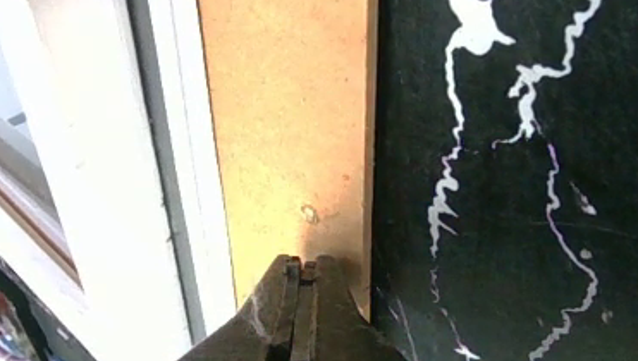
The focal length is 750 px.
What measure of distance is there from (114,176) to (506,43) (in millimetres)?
107

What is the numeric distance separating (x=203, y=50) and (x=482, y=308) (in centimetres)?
7.1

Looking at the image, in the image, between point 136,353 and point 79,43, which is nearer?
point 79,43

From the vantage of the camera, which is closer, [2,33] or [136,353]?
[2,33]

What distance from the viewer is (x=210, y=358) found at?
9.1cm

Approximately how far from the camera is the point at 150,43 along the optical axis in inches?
6.10

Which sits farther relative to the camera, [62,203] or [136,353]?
[136,353]

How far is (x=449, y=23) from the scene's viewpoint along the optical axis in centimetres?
10.4

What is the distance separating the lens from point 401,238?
0.453 ft

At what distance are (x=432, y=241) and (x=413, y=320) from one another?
2.4 cm

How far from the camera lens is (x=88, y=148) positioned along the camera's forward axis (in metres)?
0.166

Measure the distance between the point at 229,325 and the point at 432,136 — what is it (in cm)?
4.3

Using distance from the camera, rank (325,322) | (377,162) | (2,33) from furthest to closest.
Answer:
(2,33) > (377,162) > (325,322)

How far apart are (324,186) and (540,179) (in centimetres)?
4.5

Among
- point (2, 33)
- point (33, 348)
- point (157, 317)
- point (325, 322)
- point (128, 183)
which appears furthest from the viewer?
point (33, 348)

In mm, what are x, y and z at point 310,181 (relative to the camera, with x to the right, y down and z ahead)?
(-2, 0, 141)

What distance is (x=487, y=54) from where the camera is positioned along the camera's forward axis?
0.102m

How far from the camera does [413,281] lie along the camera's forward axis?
142mm

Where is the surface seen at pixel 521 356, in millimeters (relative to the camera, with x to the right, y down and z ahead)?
(36, 31, 130)

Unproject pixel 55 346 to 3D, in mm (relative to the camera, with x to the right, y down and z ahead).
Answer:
(-158, 100, 452)

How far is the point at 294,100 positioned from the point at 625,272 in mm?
62

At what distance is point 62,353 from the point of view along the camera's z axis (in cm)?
45.2

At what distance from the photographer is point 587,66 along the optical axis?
0.092 meters
